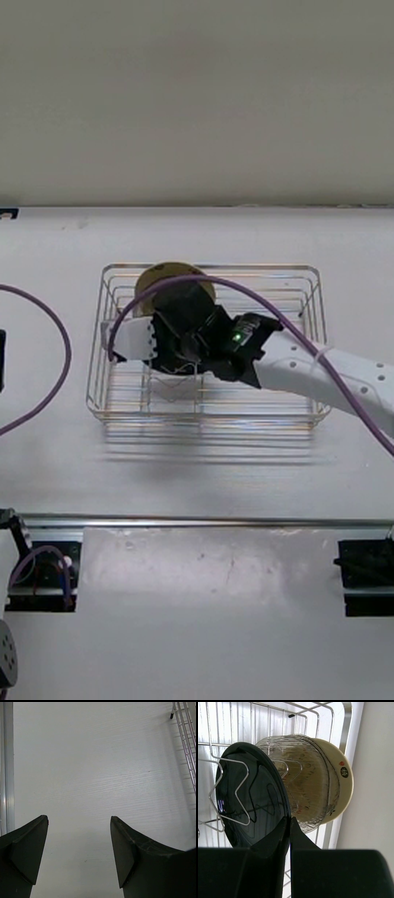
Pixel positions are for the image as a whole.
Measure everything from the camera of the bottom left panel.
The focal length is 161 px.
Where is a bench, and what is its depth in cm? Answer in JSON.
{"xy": [91, 763], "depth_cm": 35.1}
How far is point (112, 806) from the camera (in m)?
0.32
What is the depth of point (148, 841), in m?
0.09
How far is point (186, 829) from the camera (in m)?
0.29
